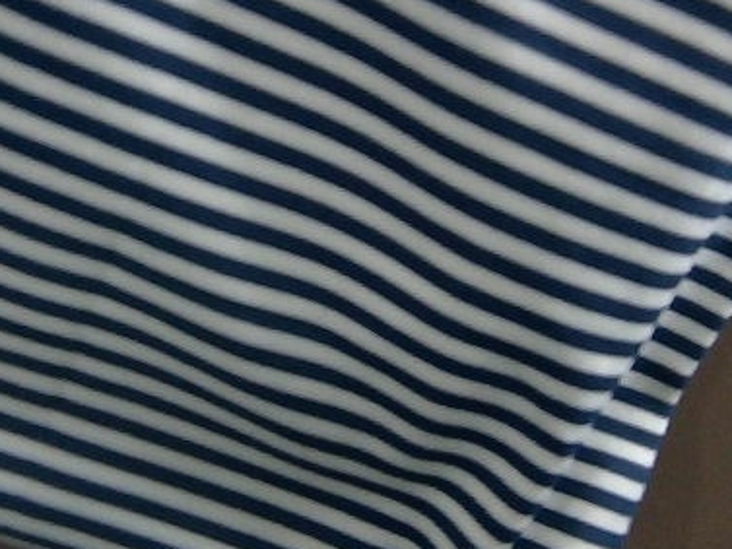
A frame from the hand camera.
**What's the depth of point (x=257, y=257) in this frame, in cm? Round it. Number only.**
15

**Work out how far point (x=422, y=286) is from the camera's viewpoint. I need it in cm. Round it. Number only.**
16

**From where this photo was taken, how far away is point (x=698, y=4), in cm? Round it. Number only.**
15

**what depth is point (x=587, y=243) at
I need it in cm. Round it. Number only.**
16

